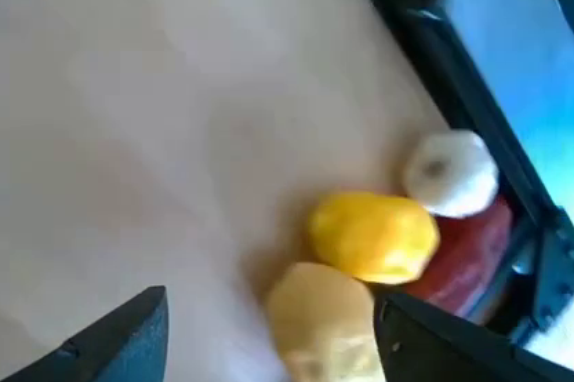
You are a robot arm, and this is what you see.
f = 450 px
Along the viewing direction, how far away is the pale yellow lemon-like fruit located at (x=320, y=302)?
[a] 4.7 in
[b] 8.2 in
[b]
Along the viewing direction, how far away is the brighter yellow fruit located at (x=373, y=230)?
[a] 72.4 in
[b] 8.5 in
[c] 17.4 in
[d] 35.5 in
[b]
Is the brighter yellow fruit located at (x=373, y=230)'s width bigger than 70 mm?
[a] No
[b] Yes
[a]
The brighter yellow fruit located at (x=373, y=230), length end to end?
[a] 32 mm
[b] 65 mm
[b]
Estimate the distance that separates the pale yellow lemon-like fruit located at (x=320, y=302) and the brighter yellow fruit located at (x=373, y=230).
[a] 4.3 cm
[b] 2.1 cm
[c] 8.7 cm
[a]
